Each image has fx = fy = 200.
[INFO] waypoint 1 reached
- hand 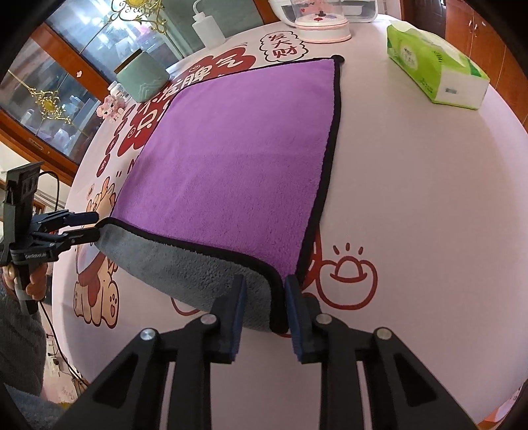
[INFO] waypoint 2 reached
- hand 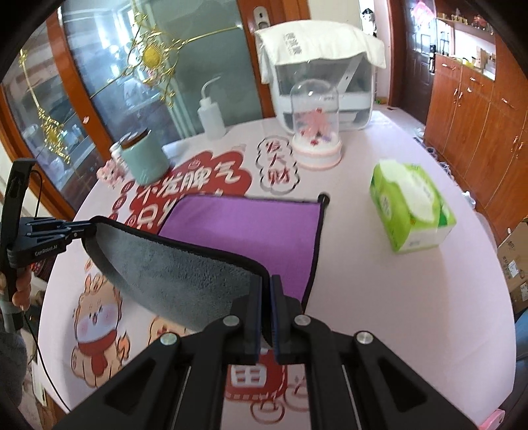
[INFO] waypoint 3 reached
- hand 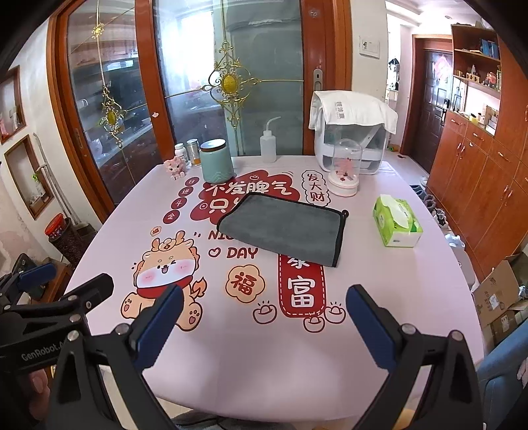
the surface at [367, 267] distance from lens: 41 cm.
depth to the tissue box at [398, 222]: 40 cm.
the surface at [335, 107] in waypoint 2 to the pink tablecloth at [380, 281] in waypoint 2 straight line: 30 cm.
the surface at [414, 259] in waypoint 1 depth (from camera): 11 cm.
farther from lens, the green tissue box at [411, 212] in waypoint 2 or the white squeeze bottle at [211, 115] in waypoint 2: The white squeeze bottle.
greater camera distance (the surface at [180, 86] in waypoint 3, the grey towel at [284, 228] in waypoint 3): The surface at [180, 86] in waypoint 3.
